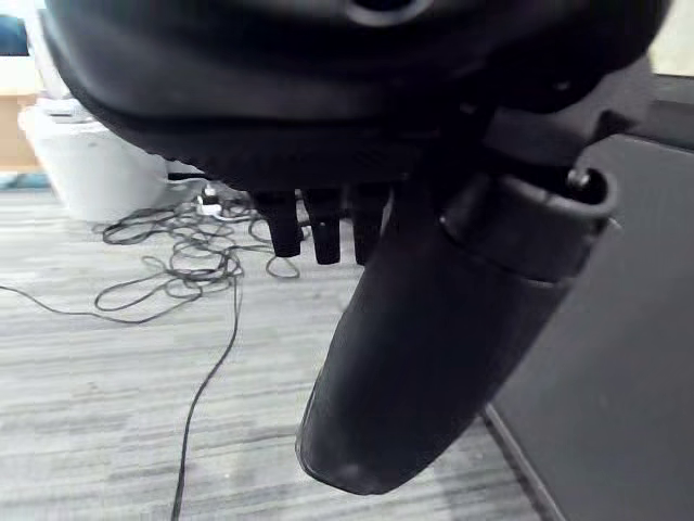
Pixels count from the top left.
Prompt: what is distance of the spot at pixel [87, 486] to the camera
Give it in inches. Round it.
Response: Around 22 in

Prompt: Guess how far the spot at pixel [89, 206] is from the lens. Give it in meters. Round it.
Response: Around 1.31 m

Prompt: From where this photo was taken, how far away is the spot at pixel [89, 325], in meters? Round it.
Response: Around 0.87 m

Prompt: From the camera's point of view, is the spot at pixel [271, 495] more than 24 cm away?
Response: Yes

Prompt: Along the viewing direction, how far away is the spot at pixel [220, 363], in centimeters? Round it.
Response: Around 81 cm

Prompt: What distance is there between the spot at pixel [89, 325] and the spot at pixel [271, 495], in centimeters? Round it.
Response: Around 68 cm

